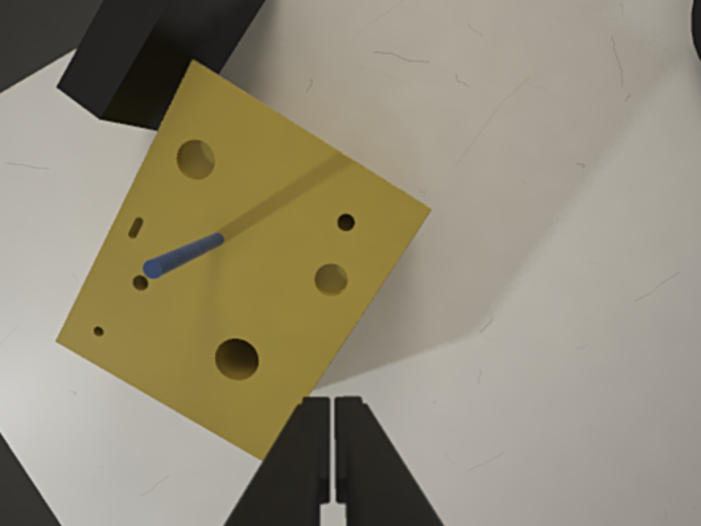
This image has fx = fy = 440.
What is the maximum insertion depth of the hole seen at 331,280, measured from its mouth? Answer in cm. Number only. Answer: 0.6
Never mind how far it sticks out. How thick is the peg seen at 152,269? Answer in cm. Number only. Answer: 0.7
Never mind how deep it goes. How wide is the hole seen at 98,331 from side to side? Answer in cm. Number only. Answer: 0.5
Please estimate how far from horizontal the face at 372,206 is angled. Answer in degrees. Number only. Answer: 0
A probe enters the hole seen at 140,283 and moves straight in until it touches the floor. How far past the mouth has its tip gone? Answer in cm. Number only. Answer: 0.8
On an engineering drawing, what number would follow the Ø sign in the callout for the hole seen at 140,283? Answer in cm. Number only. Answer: 0.8
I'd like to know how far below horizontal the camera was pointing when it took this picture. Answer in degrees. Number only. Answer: 78
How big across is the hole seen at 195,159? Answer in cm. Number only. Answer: 1.8
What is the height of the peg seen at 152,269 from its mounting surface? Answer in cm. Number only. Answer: 6.6
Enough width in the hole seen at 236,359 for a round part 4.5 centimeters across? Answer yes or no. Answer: no
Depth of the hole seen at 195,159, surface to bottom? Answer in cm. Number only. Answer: 0.6
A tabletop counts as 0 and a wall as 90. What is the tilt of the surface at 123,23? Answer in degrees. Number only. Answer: 0
